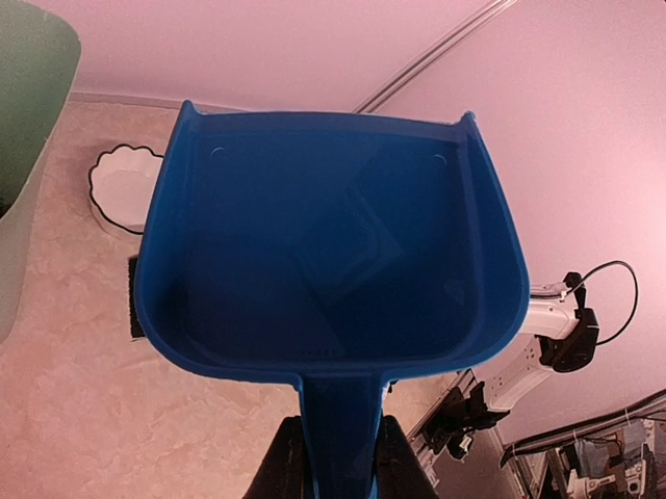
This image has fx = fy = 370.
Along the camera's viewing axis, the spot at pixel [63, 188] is 38.1 cm out.
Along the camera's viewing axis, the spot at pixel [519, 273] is 10.3 cm out.
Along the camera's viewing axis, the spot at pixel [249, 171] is 13.2 cm out.
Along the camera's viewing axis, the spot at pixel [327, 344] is 11.2 cm out.
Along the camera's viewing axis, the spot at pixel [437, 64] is 83.9 cm out.
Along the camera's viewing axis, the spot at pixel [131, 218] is 43.2 cm out.
